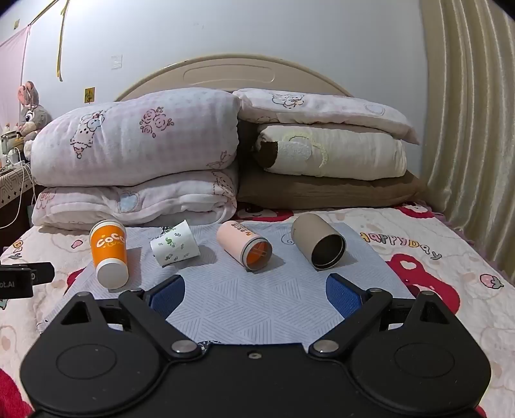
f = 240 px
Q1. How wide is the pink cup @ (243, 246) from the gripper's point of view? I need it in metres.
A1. 0.063 m

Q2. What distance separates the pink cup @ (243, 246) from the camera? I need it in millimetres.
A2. 418 mm

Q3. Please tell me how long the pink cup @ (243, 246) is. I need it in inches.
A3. 4.8 in

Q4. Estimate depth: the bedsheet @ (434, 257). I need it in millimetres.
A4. 486 mm

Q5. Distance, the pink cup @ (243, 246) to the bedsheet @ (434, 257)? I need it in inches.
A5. 19.4 in

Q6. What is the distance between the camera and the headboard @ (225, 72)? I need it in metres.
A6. 0.914 m

